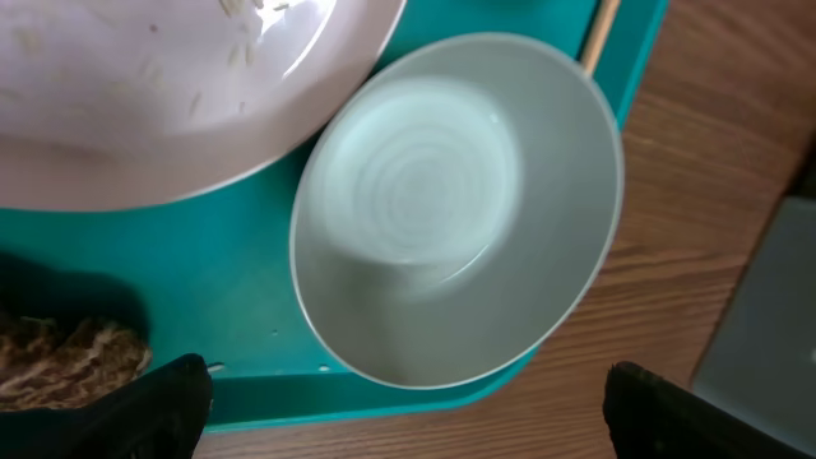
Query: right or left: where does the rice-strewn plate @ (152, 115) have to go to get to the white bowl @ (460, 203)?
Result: right
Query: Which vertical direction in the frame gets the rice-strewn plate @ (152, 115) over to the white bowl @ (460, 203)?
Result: down
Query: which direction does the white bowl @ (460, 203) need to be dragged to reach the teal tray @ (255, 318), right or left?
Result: left
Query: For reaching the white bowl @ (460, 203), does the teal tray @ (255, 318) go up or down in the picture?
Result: up
